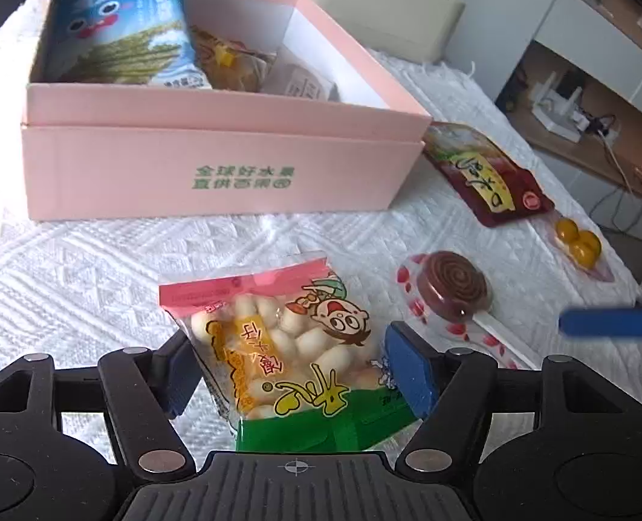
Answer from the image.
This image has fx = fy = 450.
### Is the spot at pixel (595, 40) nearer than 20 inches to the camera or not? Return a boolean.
False

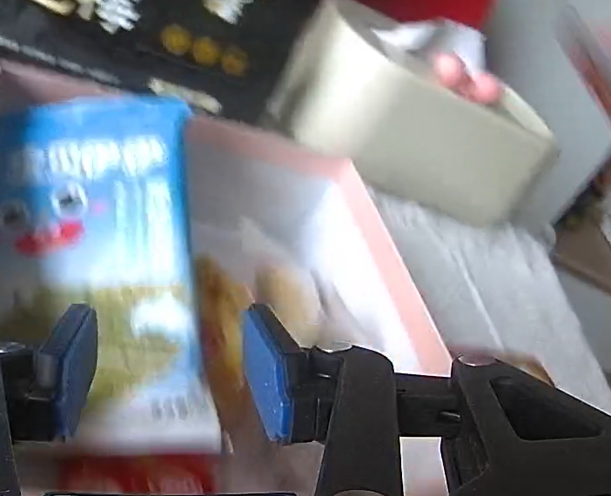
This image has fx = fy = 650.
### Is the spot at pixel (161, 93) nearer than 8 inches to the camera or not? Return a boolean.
False

